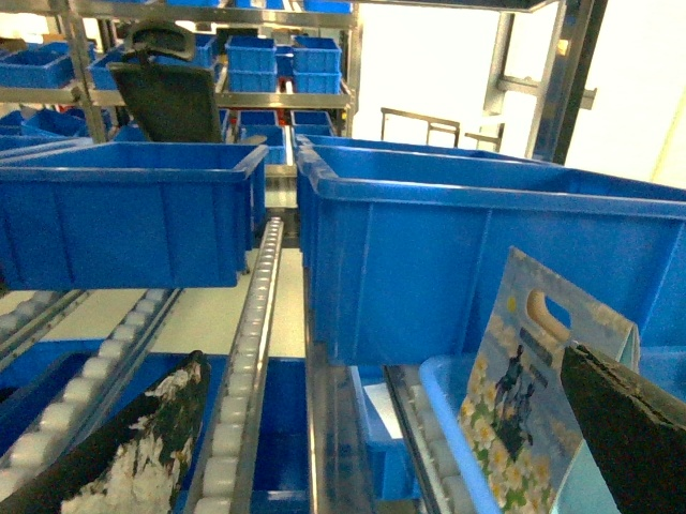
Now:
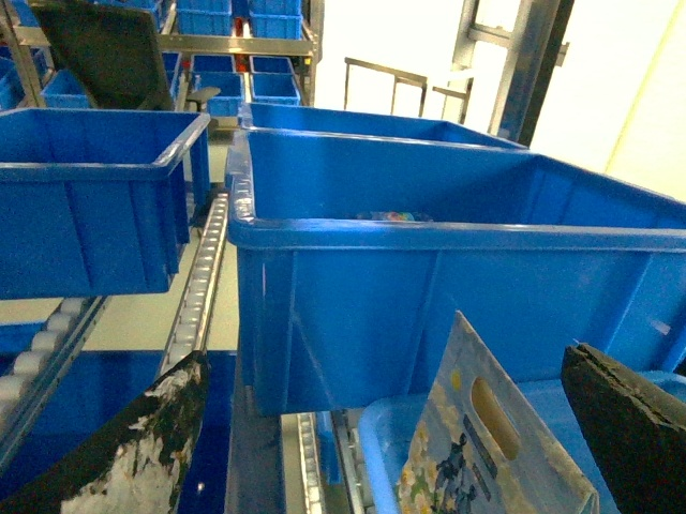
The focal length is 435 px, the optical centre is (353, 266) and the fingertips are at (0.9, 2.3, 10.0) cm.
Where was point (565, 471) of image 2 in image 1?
[610, 321]
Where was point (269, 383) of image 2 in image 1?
[342, 331]
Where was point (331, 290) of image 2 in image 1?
[398, 242]
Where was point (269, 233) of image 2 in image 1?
[350, 188]
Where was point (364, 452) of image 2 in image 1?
[427, 391]
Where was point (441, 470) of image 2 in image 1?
[499, 387]
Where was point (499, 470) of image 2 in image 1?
[554, 356]
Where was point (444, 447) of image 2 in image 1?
[502, 365]
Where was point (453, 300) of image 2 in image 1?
[503, 259]
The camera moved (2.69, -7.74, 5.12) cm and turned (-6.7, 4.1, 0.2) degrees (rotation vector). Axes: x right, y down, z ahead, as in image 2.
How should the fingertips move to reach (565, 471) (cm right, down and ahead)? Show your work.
Same point in image 1: (610, 321)
Lens distortion: small
With the camera's turn undone = (610, 321) rotated by (6.7, -4.1, -0.2) degrees = (568, 268)
Shift in y = 268 - 471 = -203 px
Pixels from centre = 268 - 266 = 2 px
Depth = (focal length · move down - pixels from centre · move ahead) / shift = (435 · (-7.74) - 2 · 5.12) / (-203) = (-3366.9 - 10.24) / (-203) = -3377.14 / (-203) = 16.6 cm
Right of the camera = (x - centre x) · depth / focal length = (565 - 353) · 16.6 / 435 = 8.1 cm
Down from the camera = (y - centre y) · depth / focal length = (471 - 266) · 16.6 / 435 = 7.8 cm
Offset = (right, down, depth) - fingertips = (8.1, 7.8, 16.6) - (0.9, 2.3, 10.0) = (7.2, 5.5, 6.6) cm
Between the fingers? no
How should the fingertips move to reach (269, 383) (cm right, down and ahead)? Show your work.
Same point in image 1: (342, 331)
Lens distortion: small
With the camera's turn undone = (342, 331) rotated by (6.7, -4.1, -0.2) degrees = (311, 280)
Shift in y = 280 - 383 = -103 px
Pixels from centre = 280 - 266 = 14 px
Depth = (focal length · move down - pixels from centre · move ahead) / shift = (435 · (-7.74) - 14 · 5.12) / (-103) = (-3366.9 - 71.68) / (-103) = -3438.58 / (-103) = 33.4 cm
Right of the camera = (x - centre x) · depth / focal length = (269 - 353) · 33.4 / 435 = -6.4 cm
Down from the camera = (y - centre y) · depth / focal length = (383 - 266) · 33.4 / 435 = 9.0 cm
Offset = (right, down, depth) - fingertips = (-6.4, 9.0, 33.4) - (0.9, 2.3, 10.0) = (-7.3, 6.7, 23.4) cm
Between the fingers? no
